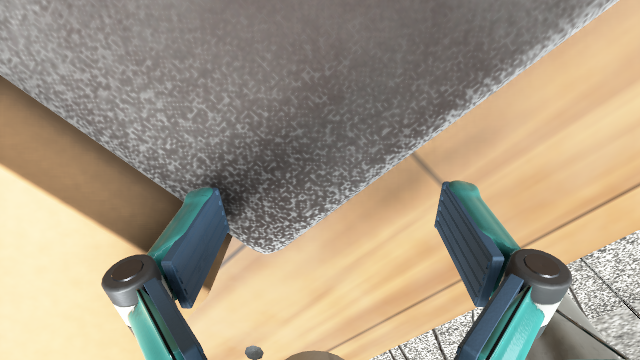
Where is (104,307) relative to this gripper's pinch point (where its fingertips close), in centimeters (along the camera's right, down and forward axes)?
(-9.6, 4.3, -0.8)

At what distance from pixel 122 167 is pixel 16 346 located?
8.2 centimetres

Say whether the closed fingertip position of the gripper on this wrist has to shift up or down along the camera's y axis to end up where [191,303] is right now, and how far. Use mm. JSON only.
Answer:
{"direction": "down", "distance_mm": 32}

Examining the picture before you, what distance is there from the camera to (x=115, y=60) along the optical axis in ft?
0.365

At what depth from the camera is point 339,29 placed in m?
0.104

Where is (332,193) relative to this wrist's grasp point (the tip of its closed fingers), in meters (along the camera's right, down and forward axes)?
(0.002, -0.005, 0.004)

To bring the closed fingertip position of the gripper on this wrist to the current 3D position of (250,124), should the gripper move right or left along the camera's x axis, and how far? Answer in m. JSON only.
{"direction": "left", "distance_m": 0.033}

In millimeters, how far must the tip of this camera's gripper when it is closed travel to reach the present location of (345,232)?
61

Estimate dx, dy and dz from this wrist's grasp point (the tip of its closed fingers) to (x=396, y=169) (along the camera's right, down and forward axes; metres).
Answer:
(0.038, -0.018, 0.031)

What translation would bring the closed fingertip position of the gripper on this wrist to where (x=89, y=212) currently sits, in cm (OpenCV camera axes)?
(-9.7, 0.1, -1.6)

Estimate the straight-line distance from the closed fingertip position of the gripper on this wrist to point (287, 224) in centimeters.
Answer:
2.8

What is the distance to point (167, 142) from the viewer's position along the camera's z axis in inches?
5.06

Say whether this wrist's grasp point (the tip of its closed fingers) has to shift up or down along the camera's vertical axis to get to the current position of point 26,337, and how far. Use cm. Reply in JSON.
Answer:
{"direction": "down", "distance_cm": 5.3}

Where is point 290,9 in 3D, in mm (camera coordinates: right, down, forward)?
(-10, -58, 101)

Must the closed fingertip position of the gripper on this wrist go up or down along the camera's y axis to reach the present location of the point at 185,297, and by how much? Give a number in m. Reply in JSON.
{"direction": "down", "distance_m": 0.029}

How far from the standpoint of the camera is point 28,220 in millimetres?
112

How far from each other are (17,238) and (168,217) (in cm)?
5.2

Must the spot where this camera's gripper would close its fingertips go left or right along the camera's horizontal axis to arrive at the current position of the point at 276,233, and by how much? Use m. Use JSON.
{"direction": "left", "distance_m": 0.027}

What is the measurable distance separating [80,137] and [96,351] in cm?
9.6

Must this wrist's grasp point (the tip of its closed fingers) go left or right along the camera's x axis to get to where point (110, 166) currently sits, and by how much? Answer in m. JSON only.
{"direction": "left", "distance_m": 0.102}
